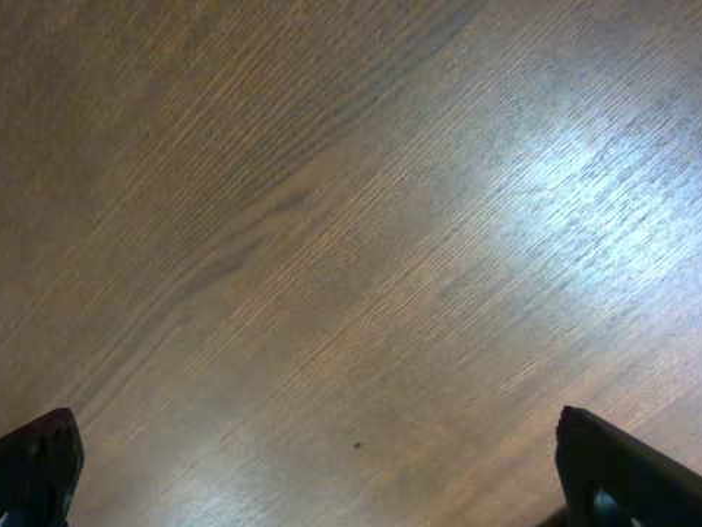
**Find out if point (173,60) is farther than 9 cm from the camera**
Yep.

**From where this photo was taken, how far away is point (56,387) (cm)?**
27.0 cm.

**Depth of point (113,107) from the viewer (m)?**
0.219 m.

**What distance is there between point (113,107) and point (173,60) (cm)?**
3.7 cm.

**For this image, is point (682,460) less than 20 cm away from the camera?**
Nope.

